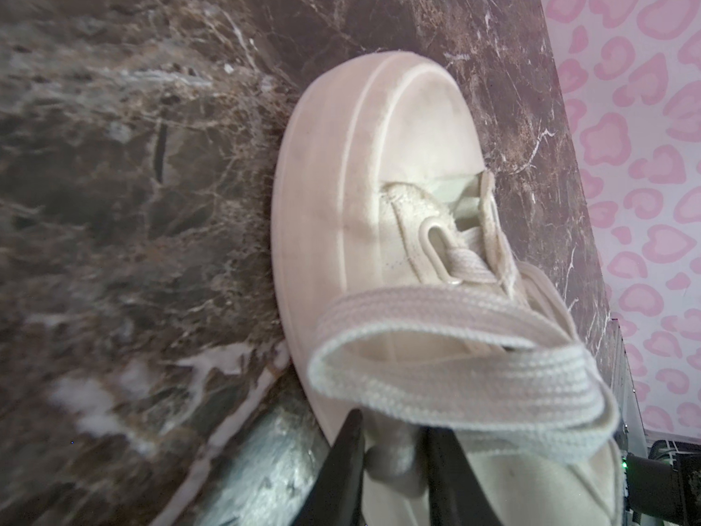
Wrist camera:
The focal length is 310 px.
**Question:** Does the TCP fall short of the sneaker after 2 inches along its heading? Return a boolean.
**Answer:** false

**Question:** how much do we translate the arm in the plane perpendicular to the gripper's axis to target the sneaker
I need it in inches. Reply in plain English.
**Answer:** The gripper is lined up with the sneaker once it moves 0.0 inches left and 1.7 inches up.

